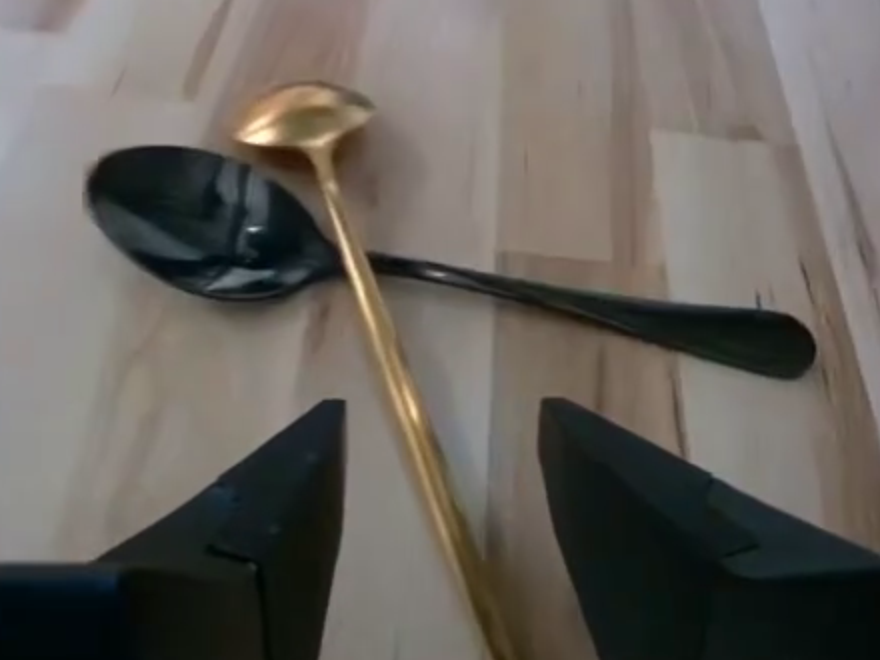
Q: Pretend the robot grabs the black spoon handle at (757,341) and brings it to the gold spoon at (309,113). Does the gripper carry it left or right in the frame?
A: left
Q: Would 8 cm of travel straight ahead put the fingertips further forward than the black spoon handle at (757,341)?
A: yes
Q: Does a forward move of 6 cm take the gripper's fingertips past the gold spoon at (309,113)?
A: no
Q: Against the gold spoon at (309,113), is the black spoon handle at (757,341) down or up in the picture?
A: down
